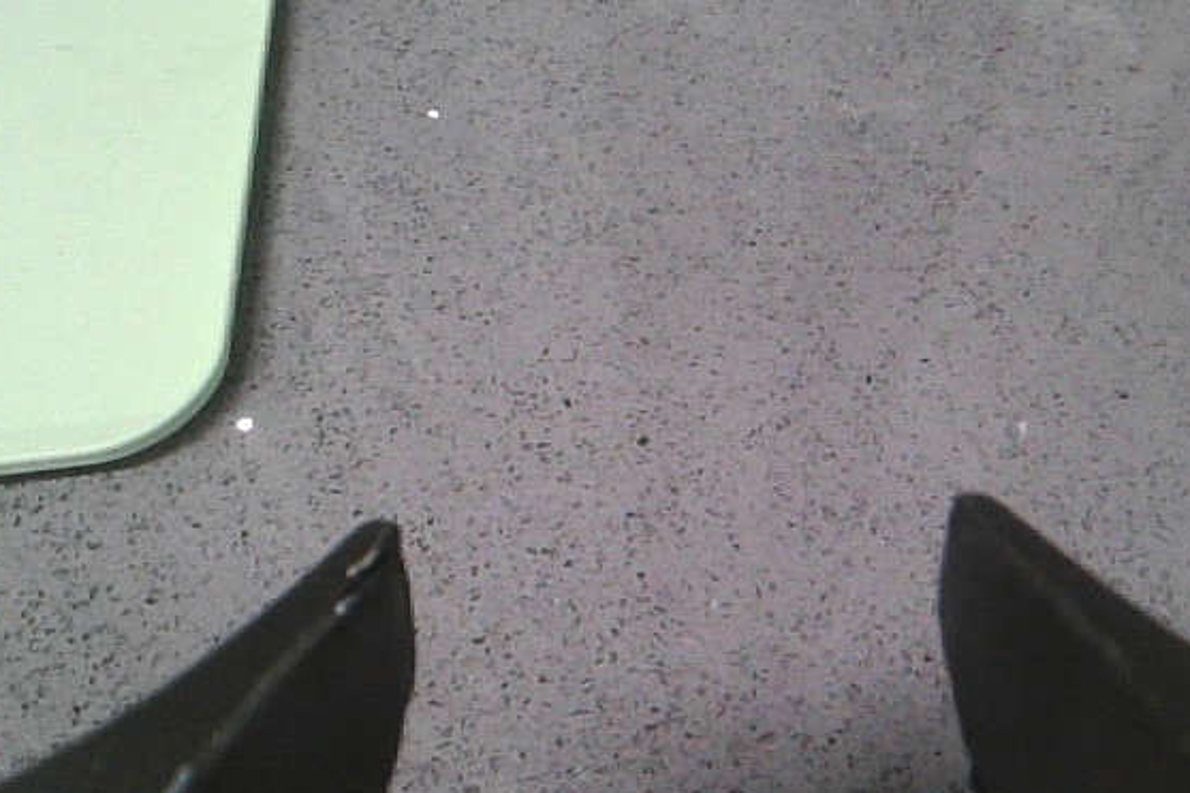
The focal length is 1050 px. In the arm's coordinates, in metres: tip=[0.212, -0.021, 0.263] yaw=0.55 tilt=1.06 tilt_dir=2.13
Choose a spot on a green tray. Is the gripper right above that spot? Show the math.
Green tray: at (127, 37)
Going straight down, the gripper lands: below the picture
Error right in the picture ≈ -0.223 m
Error up in the picture ≈ 0.308 m
Picture right, in the arm's axes = (cos(yaw), sin(yaw)) = (cos(0.55), sin(0.55)) = (0.853, 0.523)
Picture up, in the arm's axes = (-sin(yaw), cos(yaw)) = (-0.523, 0.853)
Move = error right × picture right + error up × picture up = -0.223 × (0.853, 0.523) + 0.308 × (-0.523, 0.853) = (-0.351, 0.146) m
Goal = tip + move = (0.212, -0.021) + (-0.351, 0.146) = (-0.139, 0.125) m
Distance to move = √((-0.351)² + 0.146²) = 0.380 m
Lined up (within 0.02 m)? 0.380 ≥ 0.02, so no
